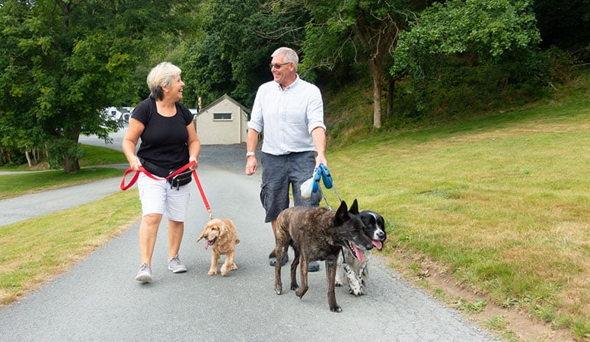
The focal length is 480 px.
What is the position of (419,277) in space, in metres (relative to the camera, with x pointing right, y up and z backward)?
(1.44, -1.24, -5.57)

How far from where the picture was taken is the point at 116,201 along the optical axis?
14.9 meters

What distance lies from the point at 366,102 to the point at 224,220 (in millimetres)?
30415

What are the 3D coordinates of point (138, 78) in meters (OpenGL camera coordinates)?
(-23.02, 13.64, -71.06)

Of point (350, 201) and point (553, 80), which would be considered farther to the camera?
point (553, 80)

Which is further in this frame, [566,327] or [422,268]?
[422,268]

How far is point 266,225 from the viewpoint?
8.82m

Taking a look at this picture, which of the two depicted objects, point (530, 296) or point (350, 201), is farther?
point (350, 201)

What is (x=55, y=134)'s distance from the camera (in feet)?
103

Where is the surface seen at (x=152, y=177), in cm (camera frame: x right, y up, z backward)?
(-160, -7, -541)

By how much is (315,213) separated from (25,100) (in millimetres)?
29232

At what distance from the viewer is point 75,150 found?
29906mm

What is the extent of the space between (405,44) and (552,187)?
45.4 ft

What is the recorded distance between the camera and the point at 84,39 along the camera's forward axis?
2959 centimetres

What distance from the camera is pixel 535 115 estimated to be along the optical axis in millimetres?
23062

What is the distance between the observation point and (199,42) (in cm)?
5575

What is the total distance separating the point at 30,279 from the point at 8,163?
174 feet

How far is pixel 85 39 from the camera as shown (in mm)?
28891

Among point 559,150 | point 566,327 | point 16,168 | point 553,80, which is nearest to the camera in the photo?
point 566,327

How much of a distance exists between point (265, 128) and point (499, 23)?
1737cm

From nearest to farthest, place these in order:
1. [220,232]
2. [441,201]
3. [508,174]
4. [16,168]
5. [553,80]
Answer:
[220,232] < [441,201] < [508,174] < [553,80] < [16,168]

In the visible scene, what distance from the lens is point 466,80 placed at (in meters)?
30.2

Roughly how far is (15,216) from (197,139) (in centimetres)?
1518
